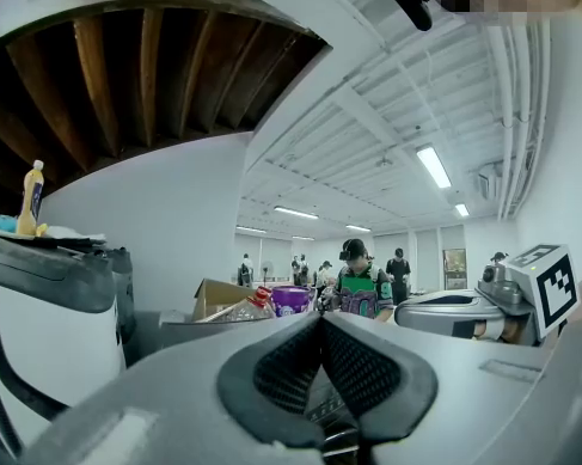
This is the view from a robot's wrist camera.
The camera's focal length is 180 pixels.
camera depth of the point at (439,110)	1.23 metres
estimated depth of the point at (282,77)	1.21 metres
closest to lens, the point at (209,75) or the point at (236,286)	The point at (209,75)
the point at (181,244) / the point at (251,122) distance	1.44 metres
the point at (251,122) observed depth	1.81 metres
